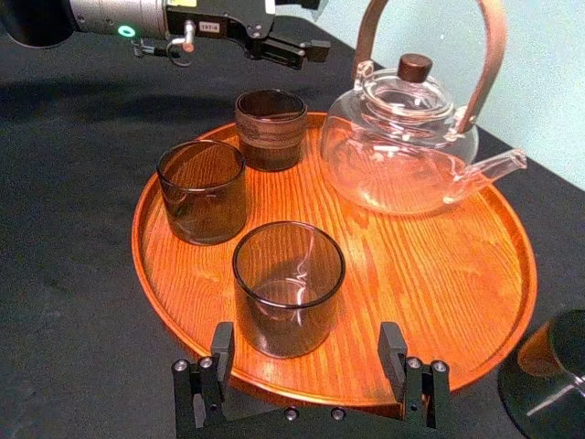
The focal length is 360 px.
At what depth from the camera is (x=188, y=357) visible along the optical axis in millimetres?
228

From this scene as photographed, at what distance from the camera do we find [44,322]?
239 millimetres

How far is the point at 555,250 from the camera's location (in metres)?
0.316

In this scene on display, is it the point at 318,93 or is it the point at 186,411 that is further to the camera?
the point at 318,93

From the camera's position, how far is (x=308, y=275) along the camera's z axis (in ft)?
0.847

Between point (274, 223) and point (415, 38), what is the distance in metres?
0.469

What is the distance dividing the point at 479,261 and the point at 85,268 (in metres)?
0.314

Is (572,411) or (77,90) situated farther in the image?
(77,90)

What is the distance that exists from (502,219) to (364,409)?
0.233 m

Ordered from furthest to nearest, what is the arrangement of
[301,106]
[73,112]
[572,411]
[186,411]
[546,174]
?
[73,112], [546,174], [301,106], [572,411], [186,411]

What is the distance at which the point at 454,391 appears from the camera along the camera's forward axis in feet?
0.678

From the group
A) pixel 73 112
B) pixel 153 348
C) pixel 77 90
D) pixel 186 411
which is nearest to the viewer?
pixel 186 411

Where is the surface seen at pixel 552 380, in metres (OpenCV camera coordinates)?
(0.135, 0.081, 0.186)

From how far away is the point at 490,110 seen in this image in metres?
0.468

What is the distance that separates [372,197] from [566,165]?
259 millimetres

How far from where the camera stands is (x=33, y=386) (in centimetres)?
21.0

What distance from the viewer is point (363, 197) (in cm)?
31.9

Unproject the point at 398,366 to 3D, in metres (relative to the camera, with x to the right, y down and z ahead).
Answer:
(0.045, 0.061, 0.155)

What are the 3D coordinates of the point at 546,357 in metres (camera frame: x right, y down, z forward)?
(0.132, 0.069, 0.188)

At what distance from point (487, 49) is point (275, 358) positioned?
24.7 centimetres

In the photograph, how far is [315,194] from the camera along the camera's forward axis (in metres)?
0.348

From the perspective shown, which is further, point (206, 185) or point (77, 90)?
point (77, 90)

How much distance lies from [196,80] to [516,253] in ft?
1.533
